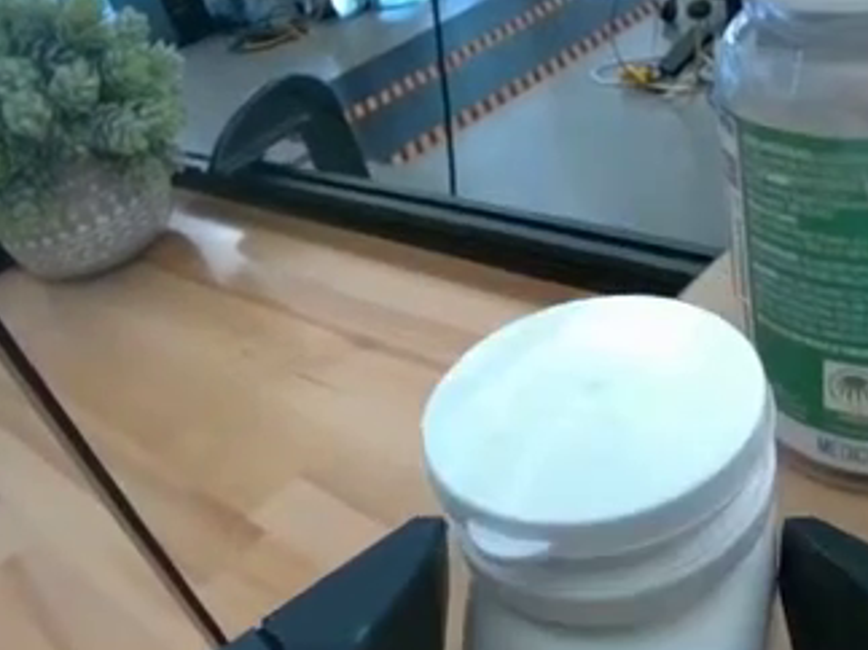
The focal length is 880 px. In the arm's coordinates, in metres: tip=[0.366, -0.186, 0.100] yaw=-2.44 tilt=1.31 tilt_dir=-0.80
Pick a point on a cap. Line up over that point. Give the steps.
Cap: pixel (597, 417)
Spot straight below the gripper: (625, 547)
Offset right in the picture ≈ 0.001 m
Offset up in the picture ≈ -0.003 m
Picture right, in the arm's axes = (cos(yaw), sin(yaw)) = (cos(-2.44), sin(-2.44)) = (-0.764, -0.645)
Picture up, in the arm's axes = (-sin(yaw), cos(yaw)) = (0.645, -0.764)
Move = offset right × picture right + offset up × picture up = 0.001 × (-0.764, -0.645) + (-0.003) × (0.645, -0.764) = (-0.003, 0.002) m
Goal = tip + move = (0.366, -0.186) + (-0.003, 0.002) = (0.363, -0.184) m
Length of the move = √((-0.003)² + 0.002²) = 0.004 m
Lined up already (within 0.02 m)? 0.004 < 0.02, so yes
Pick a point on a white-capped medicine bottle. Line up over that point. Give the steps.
White-capped medicine bottle: pixel (616, 530)
Spot straight below the gripper: (625, 547)
Offset right in the picture ≈ 0.001 m
Offset up in the picture ≈ -0.017 m
Picture right, in the arm's axes = (cos(yaw), sin(yaw)) = (cos(-2.44), sin(-2.44)) = (-0.764, -0.645)
Picture up, in the arm's axes = (-sin(yaw), cos(yaw)) = (0.645, -0.764)
Move = offset right × picture right + offset up × picture up = 0.001 × (-0.764, -0.645) + (-0.017) × (0.645, -0.764) = (-0.012, 0.012) m
Goal = tip + move = (0.366, -0.186) + (-0.012, 0.012) = (0.354, -0.174) m
Length of the move = √((-0.012)² + 0.012²) = 0.017 m
Lined up already (within 0.02 m)? 0.017 < 0.02, so yes
